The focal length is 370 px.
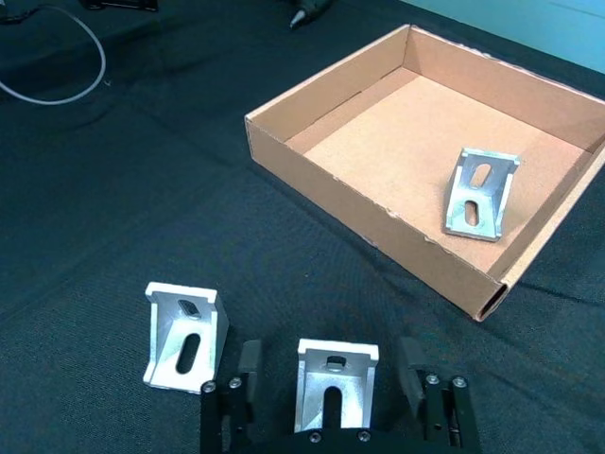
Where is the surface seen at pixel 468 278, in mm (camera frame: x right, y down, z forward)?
(88, 27, 197)

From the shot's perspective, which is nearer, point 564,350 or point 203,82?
point 564,350

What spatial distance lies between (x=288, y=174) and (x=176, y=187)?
0.085 meters

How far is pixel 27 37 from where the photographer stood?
41.4 cm

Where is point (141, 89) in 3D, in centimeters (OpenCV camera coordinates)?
(-15.5, -13.4, 35.7)

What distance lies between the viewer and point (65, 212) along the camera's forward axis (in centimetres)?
26.4

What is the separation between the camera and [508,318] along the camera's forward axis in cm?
21.4

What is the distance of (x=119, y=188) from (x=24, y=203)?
68 mm

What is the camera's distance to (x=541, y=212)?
0.841 ft

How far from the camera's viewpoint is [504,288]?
0.606 ft

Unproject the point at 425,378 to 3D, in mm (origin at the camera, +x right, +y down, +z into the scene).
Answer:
(46, 56, 138)

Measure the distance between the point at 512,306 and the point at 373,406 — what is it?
10.3cm

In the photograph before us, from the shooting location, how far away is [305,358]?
168 mm

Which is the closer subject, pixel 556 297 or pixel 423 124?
pixel 556 297

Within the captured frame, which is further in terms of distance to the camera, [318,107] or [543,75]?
[543,75]

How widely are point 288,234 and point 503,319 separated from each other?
0.457 feet

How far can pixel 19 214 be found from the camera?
0.865ft

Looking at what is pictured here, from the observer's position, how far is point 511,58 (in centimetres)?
38.8

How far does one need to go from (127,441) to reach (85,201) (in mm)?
170

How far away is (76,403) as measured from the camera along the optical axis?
187mm

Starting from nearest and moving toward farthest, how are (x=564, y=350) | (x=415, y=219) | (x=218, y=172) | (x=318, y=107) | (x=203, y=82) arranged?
1. (x=564, y=350)
2. (x=415, y=219)
3. (x=218, y=172)
4. (x=318, y=107)
5. (x=203, y=82)

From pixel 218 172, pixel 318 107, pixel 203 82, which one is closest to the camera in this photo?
pixel 218 172

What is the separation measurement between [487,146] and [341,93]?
0.426 ft
